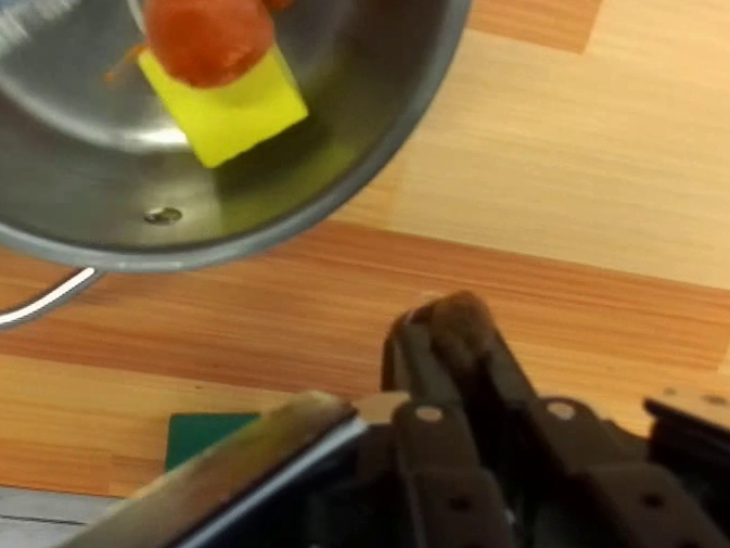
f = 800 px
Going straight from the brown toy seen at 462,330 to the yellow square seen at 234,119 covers 80 millimeters.
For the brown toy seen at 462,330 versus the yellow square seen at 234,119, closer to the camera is the brown toy.
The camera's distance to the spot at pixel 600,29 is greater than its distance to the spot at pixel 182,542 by 139 millimeters.
